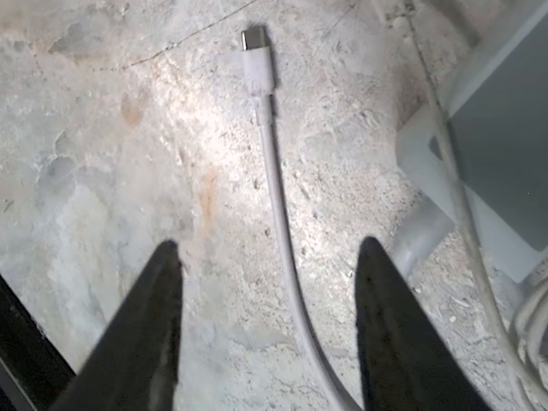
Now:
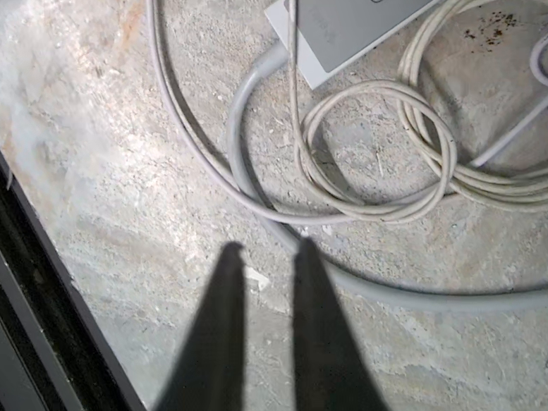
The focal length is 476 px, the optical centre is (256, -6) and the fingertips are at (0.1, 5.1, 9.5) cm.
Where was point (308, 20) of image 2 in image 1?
[480, 170]
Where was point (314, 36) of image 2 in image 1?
[499, 193]
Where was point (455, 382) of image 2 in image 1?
out of view
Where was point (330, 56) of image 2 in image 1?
[537, 222]
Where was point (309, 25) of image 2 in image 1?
[484, 177]
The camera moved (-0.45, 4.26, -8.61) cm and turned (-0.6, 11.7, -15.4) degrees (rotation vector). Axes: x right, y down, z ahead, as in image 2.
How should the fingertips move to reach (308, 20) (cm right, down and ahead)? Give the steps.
Match in image 1: (480, 170)
Lens distortion: small
Without the rotation = (480, 170) rotated by (0.6, -11.7, 15.4) degrees = (322, 191)
Disparity in y = 191 - 20 = 171 px
Pixels from centre = 191 - (-6) = 197 px
Depth = (focal length × move down - pixels from centre × move ahead) / disparity = (476 × 4.26 - 197 × (-8.61)) / 171 = (2027.76 - (-1696.17)) / 171 = 3723.93 / 171 = 21.8 cm
Right of the camera = (x - centre x) × depth / focal length = (308 - 256) × 21.8 / 476 = 2.4 cm
Down from the camera = (y - centre y) × depth / focal length = (20 - (-6)) × 21.8 / 476 = 1.2 cm
Offset = (right, down, depth) - fingertips = (2.4, 1.2, 21.8) - (0.1, 5.1, 9.5) = (2.3, -3.9, 12.3) cm
Between the fingers? no
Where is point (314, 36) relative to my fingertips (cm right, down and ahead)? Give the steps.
Match in image 1: (499, 193)
Lens distortion: small
Without the rotation = (499, 193) rotated by (0.6, -11.7, 15.4) degrees = (332, 215)
Disparity in y = 215 - 36 = 179 px
Pixels from centre = 215 - (-6) = 221 px
Depth = (focal length × move down - pixels from centre × move ahead) / disparity = (476 × 4.26 - 221 × (-8.61)) / 179 = (2027.76 - (-1902.81)) / 179 = 3930.57 / 179 = 22.0 cm
Right of the camera = (x - centre x) × depth / focal length = (314 - 256) × 22.0 / 476 = 2.7 cm
Down from the camera = (y - centre y) × depth / focal length = (36 - (-6)) × 22.0 / 476 = 1.9 cm
Offset = (right, down, depth) - fingertips = (2.7, 1.9, 22.0) - (0.1, 5.1, 9.5) = (2.6, -3.2, 12.5) cm
Between the fingers? no
